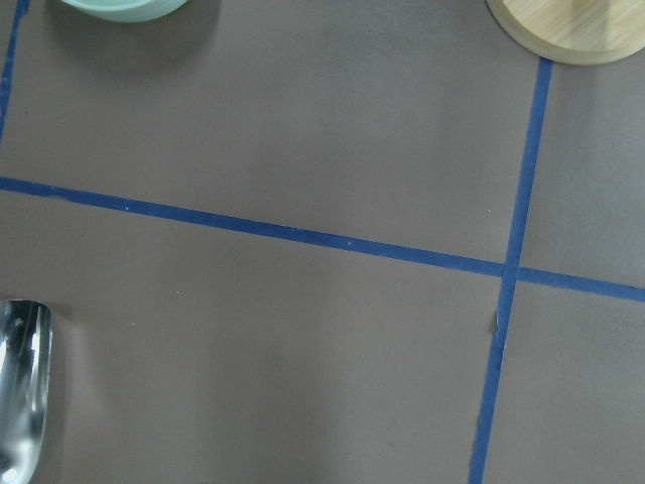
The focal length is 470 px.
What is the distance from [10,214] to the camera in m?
0.356

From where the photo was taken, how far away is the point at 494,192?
1.118 ft

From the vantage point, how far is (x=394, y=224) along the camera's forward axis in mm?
343

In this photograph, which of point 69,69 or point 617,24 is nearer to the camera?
point 617,24

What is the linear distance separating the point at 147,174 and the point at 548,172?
297 millimetres

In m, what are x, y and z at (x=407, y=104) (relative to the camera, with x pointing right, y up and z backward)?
(0.062, 0.101, -0.345)

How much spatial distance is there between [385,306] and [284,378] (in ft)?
0.300

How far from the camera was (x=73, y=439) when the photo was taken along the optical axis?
0.350 meters

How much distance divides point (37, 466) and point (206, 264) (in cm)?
20.0

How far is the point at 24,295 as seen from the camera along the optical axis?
0.354 metres

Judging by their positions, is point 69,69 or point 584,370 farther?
point 69,69

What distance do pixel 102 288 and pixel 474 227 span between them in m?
0.281

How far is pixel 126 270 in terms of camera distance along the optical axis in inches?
13.83

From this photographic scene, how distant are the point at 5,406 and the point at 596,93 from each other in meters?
0.485

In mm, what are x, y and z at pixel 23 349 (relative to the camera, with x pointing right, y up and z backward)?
(-218, -79, -338)

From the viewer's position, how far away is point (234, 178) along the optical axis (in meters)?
0.349

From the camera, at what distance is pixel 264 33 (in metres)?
0.351

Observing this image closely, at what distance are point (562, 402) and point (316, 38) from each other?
32.2 cm

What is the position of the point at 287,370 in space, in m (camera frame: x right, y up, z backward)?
(-0.027, -0.096, -0.344)

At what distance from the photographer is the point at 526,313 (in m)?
0.338
